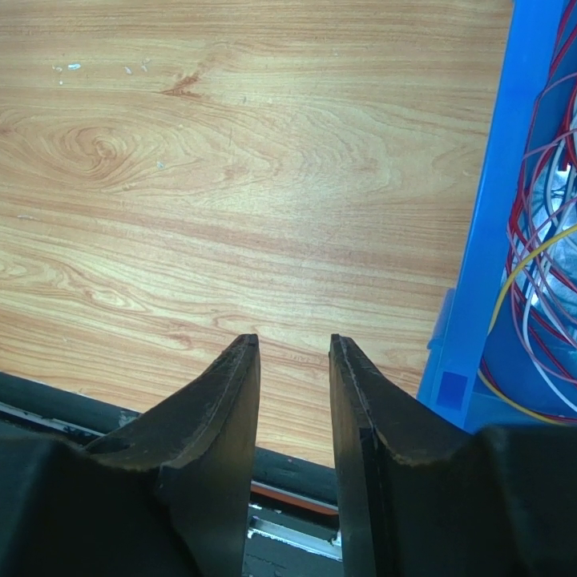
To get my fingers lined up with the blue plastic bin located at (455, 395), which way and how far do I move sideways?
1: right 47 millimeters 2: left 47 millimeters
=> 1: right 47 millimeters
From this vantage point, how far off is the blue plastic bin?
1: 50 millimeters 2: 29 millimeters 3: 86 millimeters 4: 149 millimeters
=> 4: 149 millimeters
